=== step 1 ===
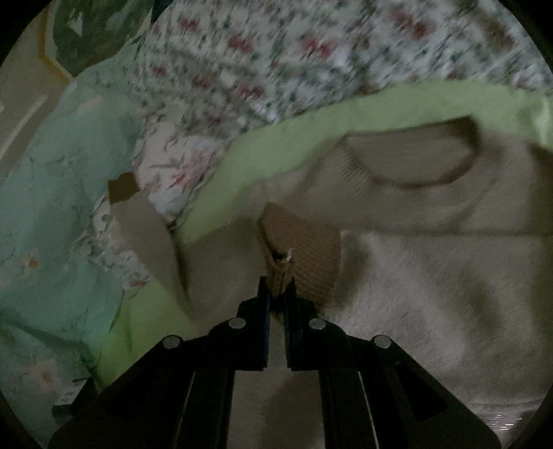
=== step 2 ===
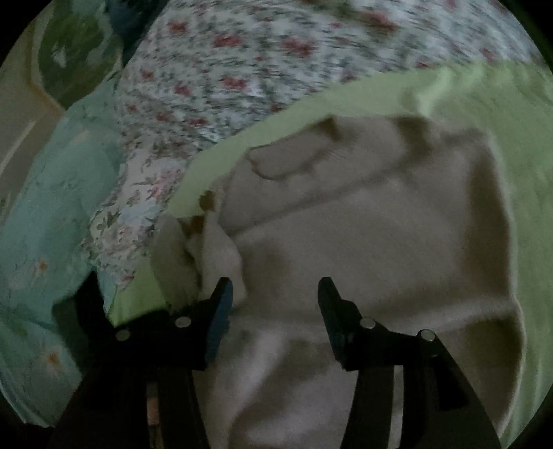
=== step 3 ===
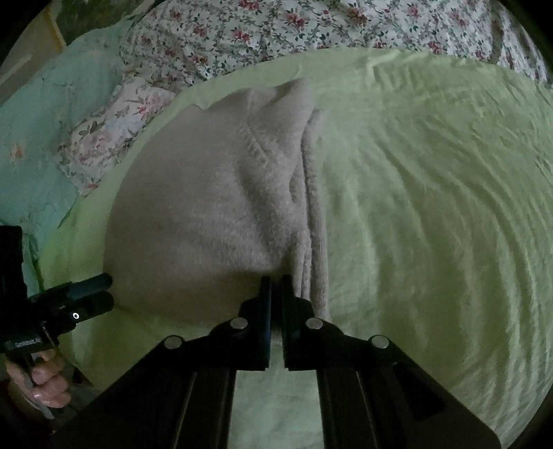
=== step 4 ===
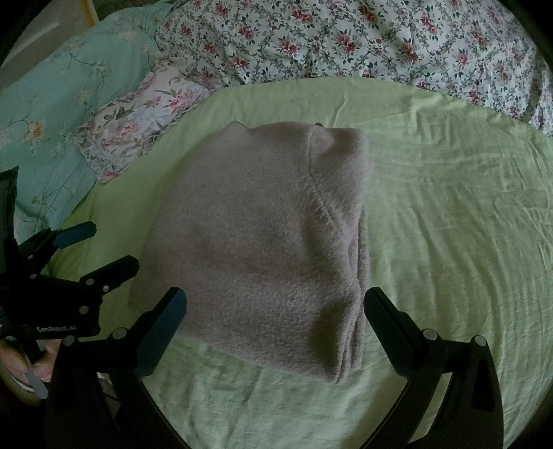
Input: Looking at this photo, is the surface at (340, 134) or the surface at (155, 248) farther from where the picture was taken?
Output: The surface at (340, 134)
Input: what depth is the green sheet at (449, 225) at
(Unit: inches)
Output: 7.3 in
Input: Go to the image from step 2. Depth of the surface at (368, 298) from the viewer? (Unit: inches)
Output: 6.2 in
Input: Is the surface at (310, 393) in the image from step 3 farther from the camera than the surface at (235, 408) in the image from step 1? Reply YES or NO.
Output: NO
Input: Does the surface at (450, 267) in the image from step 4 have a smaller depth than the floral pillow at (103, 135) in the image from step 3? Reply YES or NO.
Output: YES
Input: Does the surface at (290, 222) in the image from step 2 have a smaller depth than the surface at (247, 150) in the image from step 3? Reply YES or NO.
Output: NO
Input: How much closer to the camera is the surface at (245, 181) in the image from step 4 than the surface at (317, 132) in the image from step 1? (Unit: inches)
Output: 2.8 in
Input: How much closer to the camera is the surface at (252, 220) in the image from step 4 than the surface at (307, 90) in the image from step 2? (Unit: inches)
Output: 5.7 in
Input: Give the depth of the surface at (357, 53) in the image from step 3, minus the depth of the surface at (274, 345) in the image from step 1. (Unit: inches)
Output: 5.5 in
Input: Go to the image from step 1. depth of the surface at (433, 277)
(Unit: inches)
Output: 4.7 in
